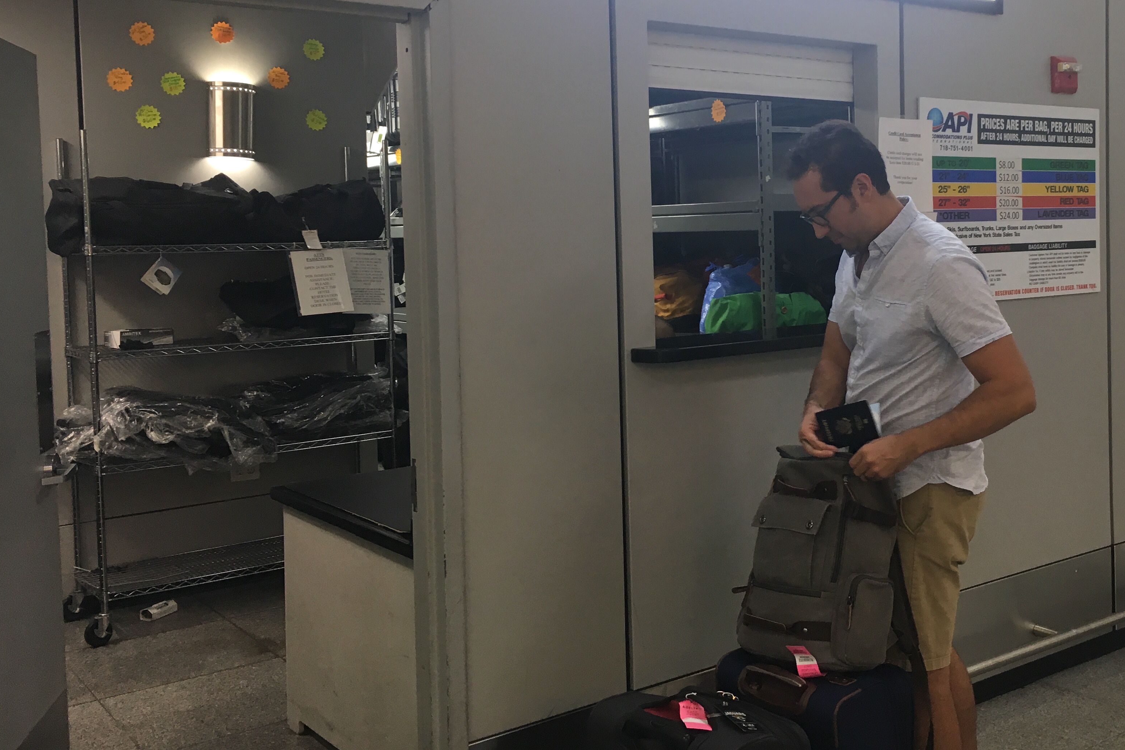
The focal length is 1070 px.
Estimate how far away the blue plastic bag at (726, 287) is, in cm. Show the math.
Endpoints: (756, 258), (701, 320)
True size ~ 22.8 cm
Apparent size = sqrt((756 - 701)**2 + (320 - 258)**2) = 83 px
Depth = focal length * true size / apparent size = 1070 * 22.8 / 83 = 293.9 cm
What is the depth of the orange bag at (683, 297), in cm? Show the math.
Endpoints: (653, 287), (705, 287)
True size ~ 14.3 cm
Apparent size = 705 - 653 = 52 px
Depth = focal length * true size / apparent size = 1070 * 14.3 / 52 = 294.2 cm
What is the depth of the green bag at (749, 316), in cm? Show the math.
Endpoints: (700, 324), (826, 313)
True size ~ 33.4 cm
Apparent size = sqrt((826 - 700)**2 + (324 - 313)**2) = 126 px
Depth = focal length * true size / apparent size = 1070 * 33.4 / 126 = 283.6 cm
